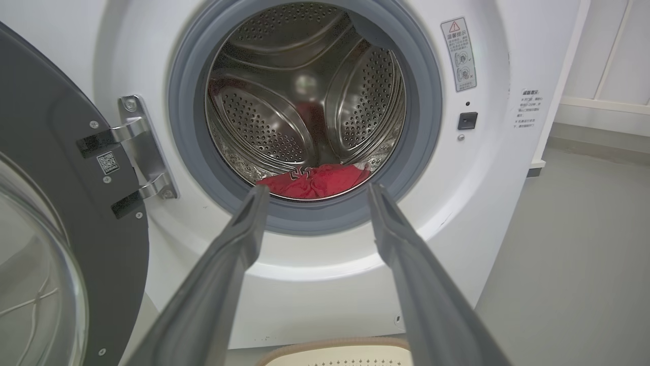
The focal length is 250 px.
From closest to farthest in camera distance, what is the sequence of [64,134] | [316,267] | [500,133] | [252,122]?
[64,134]
[500,133]
[316,267]
[252,122]

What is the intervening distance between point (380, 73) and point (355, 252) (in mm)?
478

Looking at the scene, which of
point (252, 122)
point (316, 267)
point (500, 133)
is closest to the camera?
point (500, 133)

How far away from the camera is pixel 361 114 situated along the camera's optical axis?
710 mm

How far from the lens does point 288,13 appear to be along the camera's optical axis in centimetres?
55.7

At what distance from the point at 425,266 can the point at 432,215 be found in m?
0.361

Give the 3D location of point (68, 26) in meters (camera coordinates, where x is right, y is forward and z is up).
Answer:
(-0.254, 0.236, 0.150)

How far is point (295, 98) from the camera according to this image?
2.186ft

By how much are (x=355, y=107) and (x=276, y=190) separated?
1.090ft

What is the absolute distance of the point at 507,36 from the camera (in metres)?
0.261

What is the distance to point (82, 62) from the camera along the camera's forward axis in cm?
25.2

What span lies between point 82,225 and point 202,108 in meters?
0.181

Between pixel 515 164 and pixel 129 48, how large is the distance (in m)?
0.494

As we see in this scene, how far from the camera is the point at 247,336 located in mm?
507

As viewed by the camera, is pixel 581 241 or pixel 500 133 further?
pixel 581 241

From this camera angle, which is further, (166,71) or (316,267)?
(316,267)

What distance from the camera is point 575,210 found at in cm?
84.0

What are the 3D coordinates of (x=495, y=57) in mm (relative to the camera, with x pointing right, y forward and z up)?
(197, 280, 136)

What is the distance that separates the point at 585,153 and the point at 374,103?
122.9cm

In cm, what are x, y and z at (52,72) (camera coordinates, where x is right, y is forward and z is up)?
(-23.5, 20.6, 9.0)

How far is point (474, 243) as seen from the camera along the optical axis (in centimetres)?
40.9

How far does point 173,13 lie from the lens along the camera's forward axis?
25.1cm

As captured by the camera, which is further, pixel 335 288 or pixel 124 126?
pixel 335 288
